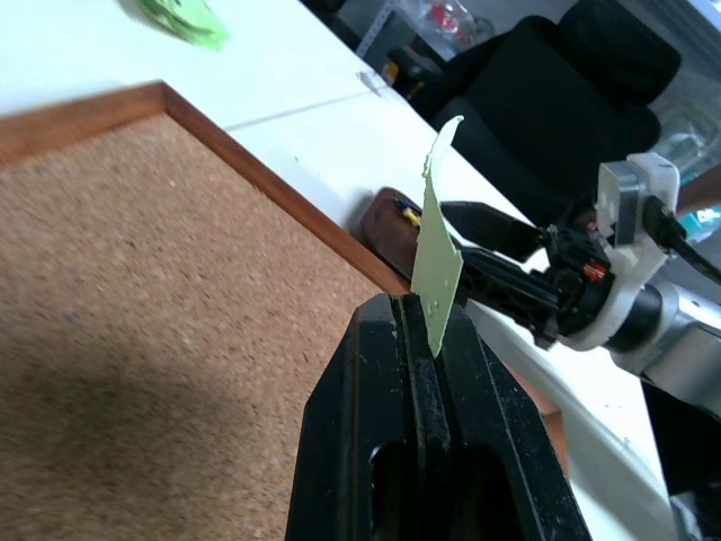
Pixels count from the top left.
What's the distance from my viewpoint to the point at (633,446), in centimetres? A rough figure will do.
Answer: 34 cm
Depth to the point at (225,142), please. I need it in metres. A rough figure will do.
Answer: 0.24 m
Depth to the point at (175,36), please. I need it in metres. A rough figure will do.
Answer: 0.33 m
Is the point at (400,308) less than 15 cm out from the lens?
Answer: Yes
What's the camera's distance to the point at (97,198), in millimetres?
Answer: 177 mm
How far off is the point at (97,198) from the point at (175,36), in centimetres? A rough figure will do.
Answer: 21 cm
